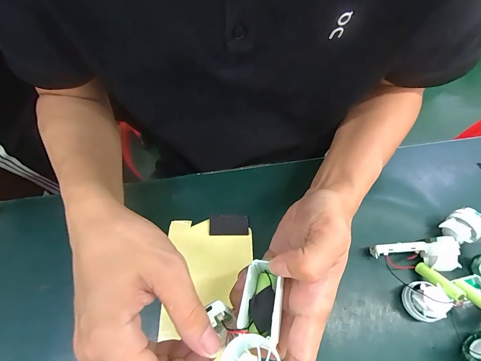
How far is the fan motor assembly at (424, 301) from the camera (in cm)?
29.3
